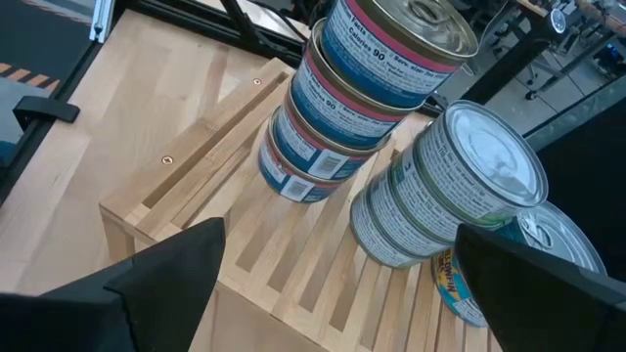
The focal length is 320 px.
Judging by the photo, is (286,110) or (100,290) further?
(286,110)

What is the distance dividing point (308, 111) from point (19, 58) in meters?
1.717

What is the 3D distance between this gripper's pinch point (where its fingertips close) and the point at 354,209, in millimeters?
173

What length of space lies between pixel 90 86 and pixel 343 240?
41.8cm

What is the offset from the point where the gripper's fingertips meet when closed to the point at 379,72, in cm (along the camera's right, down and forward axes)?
(2.2, -7.2, 5.3)

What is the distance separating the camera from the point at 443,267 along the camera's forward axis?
28.0 cm

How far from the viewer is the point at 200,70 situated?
541 millimetres

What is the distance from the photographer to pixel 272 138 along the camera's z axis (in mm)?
239

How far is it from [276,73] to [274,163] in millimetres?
153

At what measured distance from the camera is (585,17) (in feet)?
10.045

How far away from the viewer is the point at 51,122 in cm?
38.8

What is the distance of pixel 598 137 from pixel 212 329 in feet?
4.975

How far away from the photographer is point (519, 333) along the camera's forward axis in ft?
0.259

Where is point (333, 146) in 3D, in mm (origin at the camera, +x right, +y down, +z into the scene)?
(11, -20, 204)

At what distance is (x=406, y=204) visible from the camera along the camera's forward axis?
0.738 ft

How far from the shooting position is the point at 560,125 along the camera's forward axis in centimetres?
133.9

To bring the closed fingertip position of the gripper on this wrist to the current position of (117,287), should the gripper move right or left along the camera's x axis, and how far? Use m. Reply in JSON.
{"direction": "left", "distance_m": 0.048}

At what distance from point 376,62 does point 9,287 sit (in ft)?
1.230

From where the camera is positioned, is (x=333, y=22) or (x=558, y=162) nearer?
(x=333, y=22)

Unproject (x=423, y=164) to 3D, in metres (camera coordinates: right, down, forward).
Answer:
(0.071, -0.009, 0.210)

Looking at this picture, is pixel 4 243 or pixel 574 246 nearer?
pixel 574 246

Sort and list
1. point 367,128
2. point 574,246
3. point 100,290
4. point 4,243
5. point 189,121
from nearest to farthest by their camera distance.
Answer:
point 100,290 < point 367,128 < point 574,246 < point 4,243 < point 189,121

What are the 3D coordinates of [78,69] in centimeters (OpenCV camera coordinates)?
(-33.5, -15.3, 44.5)

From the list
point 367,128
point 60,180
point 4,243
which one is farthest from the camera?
point 60,180

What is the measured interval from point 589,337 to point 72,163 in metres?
0.464

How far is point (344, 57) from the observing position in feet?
0.550

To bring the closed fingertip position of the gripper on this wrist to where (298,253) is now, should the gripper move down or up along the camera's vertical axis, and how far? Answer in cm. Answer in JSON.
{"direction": "down", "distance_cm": 4.0}
